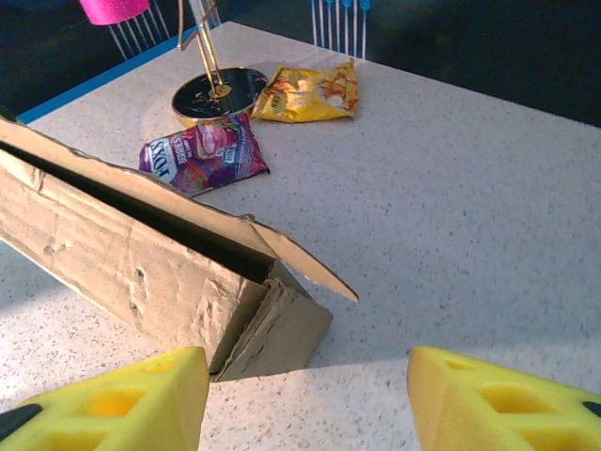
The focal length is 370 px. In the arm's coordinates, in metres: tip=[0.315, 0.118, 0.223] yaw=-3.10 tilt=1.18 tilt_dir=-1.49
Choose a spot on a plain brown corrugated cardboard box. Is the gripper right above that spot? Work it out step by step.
Plain brown corrugated cardboard box: at (230, 286)
Spot straight below the gripper: below the picture
Gap right in the picture ≈ -0.033 m
Gap up in the picture ≈ 0.044 m
Picture right, in the arm's axes = (cos(yaw), sin(yaw)) = (cos(-3.10), sin(-3.10)) = (-0.999, -0.042)
Picture up, in the arm's axes = (-sin(yaw), cos(yaw)) = (0.042, -0.999)
Move = gap right * picture right + gap up * picture up = -0.033 * (-0.999, -0.042) + 0.044 * (0.042, -0.999) = (0.035, -0.043) m
Target = tip + move = (0.315, 0.118) + (0.035, -0.043) = (0.350, 0.075) m
Distance to move = sqrt(0.035^2 + (-0.043)^2) = 0.055 m
Lined up (within 0.02 m)? 0.055 >= 0.02, so no
